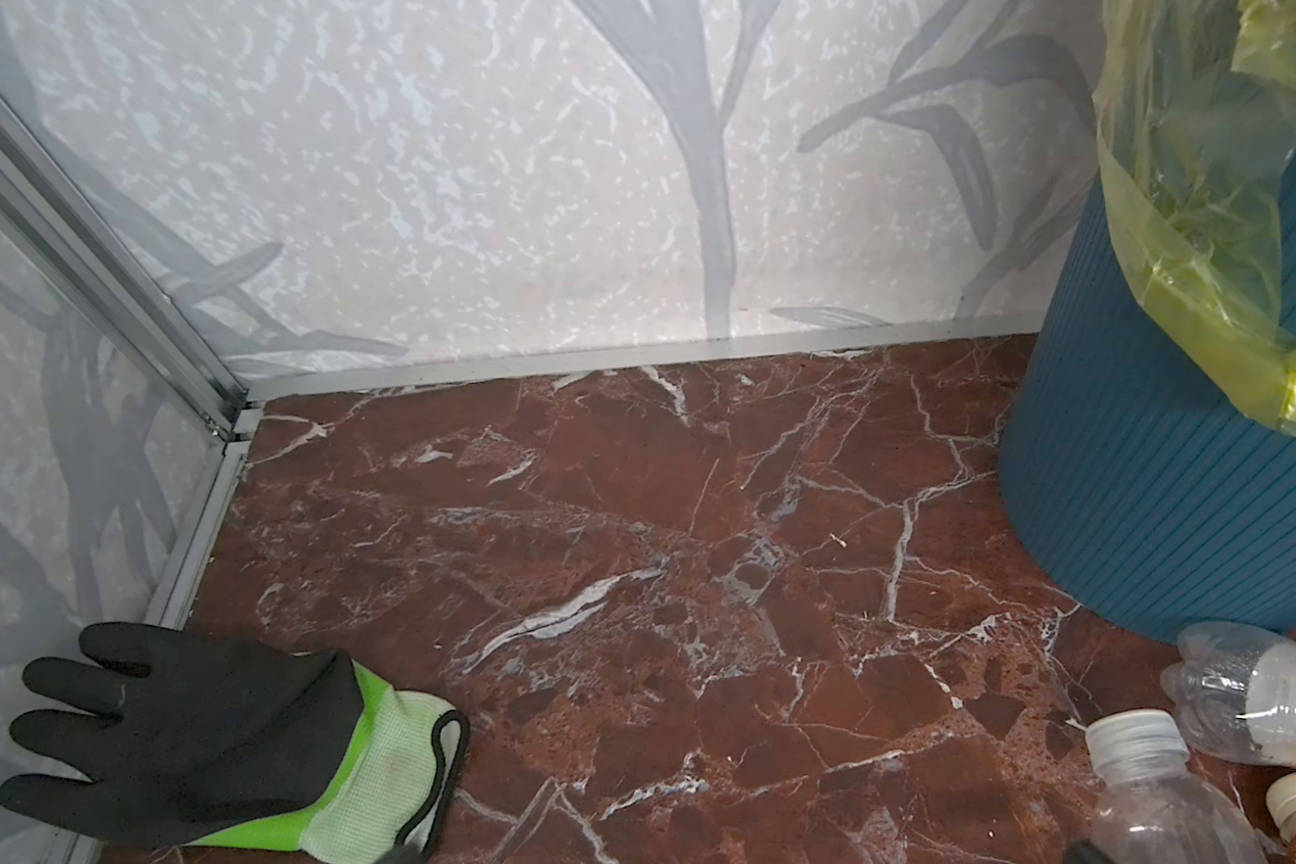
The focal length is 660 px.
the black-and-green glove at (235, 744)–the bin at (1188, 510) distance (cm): 47.6
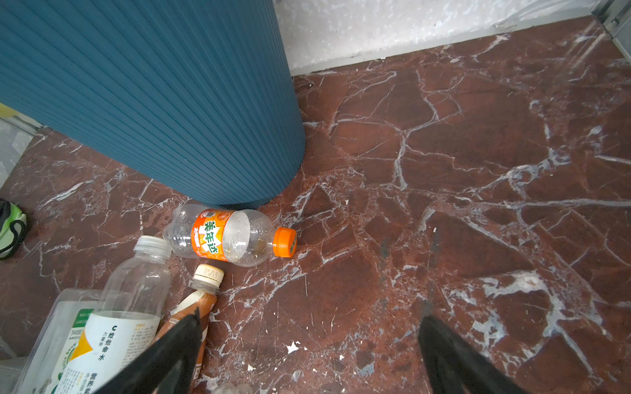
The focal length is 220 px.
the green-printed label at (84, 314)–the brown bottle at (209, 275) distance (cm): 13.9
